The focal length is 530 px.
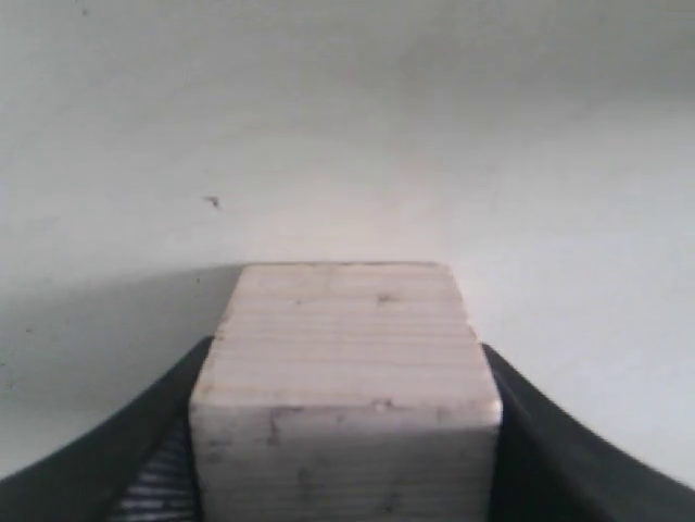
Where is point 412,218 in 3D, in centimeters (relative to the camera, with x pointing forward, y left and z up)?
(12.2, -1.5, 0.4)

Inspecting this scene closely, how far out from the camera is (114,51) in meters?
0.106

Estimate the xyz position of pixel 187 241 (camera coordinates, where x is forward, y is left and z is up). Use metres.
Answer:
(0.126, 0.037, -0.001)

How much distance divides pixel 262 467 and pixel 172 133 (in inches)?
2.84

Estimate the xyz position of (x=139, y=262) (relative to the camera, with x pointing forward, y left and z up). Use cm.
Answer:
(12.8, 4.9, -0.6)

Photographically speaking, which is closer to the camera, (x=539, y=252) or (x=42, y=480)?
(x=42, y=480)

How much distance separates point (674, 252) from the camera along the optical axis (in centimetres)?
12.5

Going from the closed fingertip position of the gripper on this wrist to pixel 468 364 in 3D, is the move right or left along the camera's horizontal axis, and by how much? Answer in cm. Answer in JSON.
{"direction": "right", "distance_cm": 1.9}

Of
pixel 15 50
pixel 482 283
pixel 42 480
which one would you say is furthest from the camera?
pixel 482 283

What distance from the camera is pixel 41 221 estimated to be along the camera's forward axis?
0.123 metres

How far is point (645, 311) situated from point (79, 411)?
0.153 m

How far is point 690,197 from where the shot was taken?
119 mm

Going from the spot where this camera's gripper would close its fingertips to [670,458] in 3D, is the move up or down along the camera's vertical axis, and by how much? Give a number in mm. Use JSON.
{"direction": "down", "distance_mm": 33}

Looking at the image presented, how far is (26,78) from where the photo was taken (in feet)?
0.355

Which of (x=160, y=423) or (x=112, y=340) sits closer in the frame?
(x=160, y=423)

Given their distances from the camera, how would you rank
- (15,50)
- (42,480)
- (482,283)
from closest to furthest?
(42,480)
(15,50)
(482,283)

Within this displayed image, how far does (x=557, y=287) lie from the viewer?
130 mm

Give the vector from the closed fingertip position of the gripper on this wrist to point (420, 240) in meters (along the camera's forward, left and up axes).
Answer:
(0.005, -0.016, 0.031)

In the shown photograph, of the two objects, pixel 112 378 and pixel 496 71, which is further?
pixel 112 378

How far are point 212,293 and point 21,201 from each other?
4.7 cm

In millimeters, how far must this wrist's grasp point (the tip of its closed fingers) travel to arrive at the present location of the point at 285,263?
31

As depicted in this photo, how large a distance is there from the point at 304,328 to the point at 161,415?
0.029 meters

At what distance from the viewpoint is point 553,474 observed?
68mm

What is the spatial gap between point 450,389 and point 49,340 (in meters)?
0.109

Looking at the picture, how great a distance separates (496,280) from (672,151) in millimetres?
46

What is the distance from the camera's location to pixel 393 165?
116 millimetres

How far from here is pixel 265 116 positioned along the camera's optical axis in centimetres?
11.1
